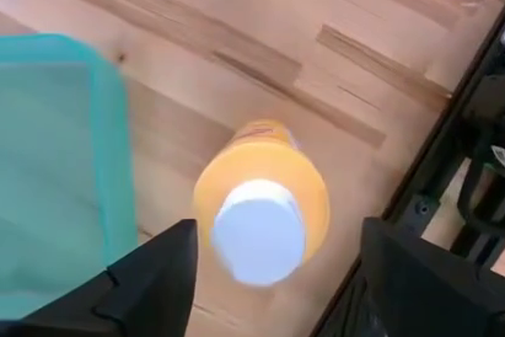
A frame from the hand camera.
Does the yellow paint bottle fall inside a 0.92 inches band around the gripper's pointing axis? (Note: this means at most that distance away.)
Yes.

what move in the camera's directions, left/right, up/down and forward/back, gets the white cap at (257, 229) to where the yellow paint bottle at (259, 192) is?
Right: 0.0 inches, up: 0.4 inches, forward: 0.1 inches.

